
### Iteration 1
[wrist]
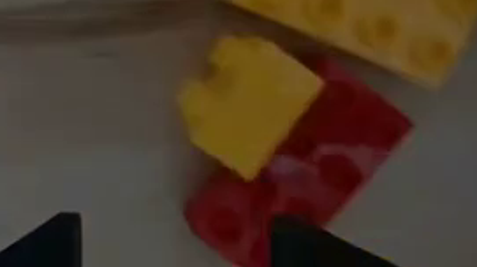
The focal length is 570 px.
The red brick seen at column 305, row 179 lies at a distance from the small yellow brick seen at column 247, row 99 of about 3.1cm.
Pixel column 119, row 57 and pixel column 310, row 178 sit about 6.7cm from each other.
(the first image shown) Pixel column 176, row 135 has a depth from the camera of 18.1cm.

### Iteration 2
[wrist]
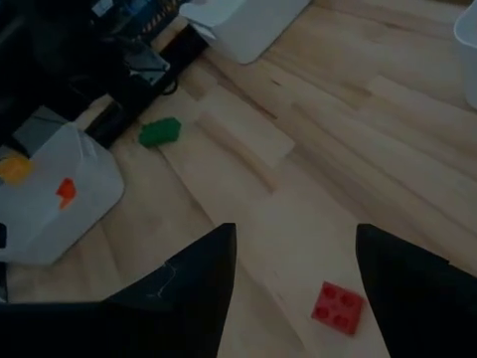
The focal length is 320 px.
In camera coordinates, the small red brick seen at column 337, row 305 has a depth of 24.8cm.

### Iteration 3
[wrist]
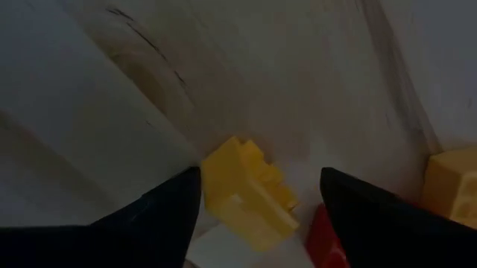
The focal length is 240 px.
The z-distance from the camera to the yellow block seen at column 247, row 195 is 8.5cm.
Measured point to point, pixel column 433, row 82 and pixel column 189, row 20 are 11.0cm apart.

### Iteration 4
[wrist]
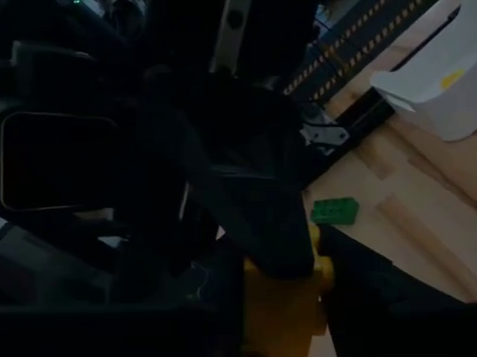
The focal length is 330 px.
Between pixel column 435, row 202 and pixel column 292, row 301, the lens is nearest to pixel column 292, row 301.
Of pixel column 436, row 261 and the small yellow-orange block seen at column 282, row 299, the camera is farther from pixel column 436, row 261.

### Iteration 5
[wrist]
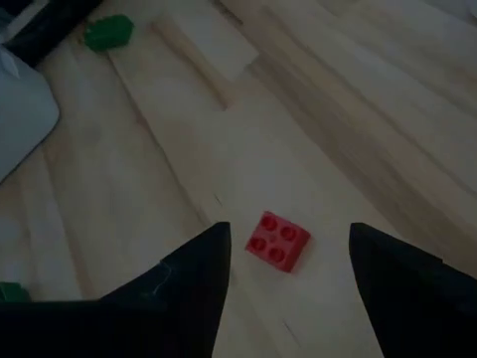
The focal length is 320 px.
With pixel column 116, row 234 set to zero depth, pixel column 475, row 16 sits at -9.2cm.
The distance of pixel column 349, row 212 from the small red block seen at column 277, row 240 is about 5.4cm.
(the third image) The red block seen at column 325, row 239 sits 11.8cm from the camera.
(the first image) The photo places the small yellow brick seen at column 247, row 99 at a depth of 15.5cm.
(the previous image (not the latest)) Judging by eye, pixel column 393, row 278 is 6.6cm from the camera.
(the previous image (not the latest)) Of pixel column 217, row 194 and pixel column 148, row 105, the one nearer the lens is pixel column 217, row 194.
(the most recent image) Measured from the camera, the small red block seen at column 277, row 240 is 21.6cm away.
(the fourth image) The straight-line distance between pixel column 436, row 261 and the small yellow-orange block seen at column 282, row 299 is 30.0cm.
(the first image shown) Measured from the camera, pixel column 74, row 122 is 17.4cm away.
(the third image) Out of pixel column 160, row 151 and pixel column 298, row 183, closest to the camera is pixel column 160, row 151.
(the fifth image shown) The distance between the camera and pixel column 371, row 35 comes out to 26.3cm.
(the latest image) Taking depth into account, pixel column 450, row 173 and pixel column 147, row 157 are 26.7cm apart.
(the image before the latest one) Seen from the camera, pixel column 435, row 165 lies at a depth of 38.3cm.
